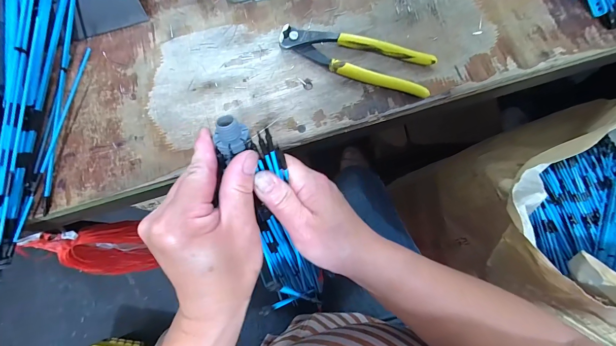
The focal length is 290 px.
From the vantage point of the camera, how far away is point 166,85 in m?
0.31

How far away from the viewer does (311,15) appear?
32.8 cm

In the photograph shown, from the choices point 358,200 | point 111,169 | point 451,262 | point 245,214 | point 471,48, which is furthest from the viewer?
point 451,262

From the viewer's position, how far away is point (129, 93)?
305 mm

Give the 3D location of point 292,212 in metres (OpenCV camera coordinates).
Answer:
(-0.011, 0.028, 0.204)

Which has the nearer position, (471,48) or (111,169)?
(111,169)

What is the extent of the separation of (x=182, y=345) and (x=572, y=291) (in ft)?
1.03

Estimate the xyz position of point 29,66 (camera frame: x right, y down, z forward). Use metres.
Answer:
(-0.267, -0.102, 0.274)

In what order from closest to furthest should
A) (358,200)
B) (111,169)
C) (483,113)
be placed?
(111,169), (358,200), (483,113)

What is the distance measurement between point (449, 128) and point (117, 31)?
0.75 m

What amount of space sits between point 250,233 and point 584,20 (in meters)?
0.43

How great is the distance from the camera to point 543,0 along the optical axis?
33.1 cm

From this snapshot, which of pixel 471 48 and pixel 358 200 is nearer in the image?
pixel 471 48

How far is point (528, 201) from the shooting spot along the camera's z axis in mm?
290

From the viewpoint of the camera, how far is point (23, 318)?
1.02 m

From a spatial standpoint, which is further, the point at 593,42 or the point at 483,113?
the point at 483,113

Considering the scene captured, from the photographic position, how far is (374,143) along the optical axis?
1.01 meters

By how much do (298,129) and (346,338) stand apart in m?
0.21

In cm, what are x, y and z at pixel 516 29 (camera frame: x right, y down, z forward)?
(23.3, -16.0, 31.9)

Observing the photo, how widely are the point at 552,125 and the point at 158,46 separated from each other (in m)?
0.58

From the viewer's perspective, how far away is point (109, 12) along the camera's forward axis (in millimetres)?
317

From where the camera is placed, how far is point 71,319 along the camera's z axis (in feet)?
3.31

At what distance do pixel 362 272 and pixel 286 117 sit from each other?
0.553 ft
